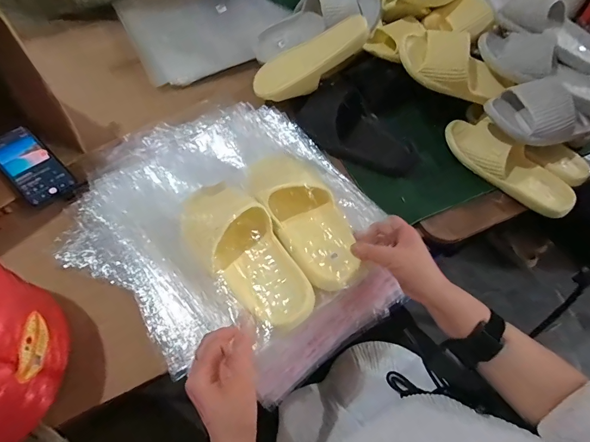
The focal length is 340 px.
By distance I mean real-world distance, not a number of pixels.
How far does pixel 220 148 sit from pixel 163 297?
0.28 m

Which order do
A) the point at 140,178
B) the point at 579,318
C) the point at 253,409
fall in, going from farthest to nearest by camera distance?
the point at 579,318 → the point at 140,178 → the point at 253,409

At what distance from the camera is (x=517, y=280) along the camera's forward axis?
4.312ft

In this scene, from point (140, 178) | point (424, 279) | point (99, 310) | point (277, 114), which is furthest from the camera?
point (277, 114)

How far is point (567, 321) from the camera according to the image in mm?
1243

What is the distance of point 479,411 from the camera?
0.40 meters

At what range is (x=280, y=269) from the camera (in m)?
0.44

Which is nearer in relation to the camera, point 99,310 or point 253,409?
point 253,409

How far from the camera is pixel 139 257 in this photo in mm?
509

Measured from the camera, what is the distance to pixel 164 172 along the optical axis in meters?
0.59

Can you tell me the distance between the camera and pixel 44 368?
0.43 m

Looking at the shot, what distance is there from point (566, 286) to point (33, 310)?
159.9cm

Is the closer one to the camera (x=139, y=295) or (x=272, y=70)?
(x=139, y=295)

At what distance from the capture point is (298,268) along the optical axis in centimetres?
45.4

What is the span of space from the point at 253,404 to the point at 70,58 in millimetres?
822

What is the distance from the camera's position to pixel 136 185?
0.57m

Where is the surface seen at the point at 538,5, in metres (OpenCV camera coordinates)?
(0.487, -0.432, 0.649)

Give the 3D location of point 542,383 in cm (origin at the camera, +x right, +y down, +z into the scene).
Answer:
(28.3, 18.5, 36.9)

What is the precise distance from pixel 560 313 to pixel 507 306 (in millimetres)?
189

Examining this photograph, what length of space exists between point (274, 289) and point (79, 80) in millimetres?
672

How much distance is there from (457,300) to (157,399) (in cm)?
51.7

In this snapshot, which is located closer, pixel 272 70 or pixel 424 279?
pixel 424 279

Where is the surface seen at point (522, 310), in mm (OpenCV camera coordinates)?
(902, 354, 1289)
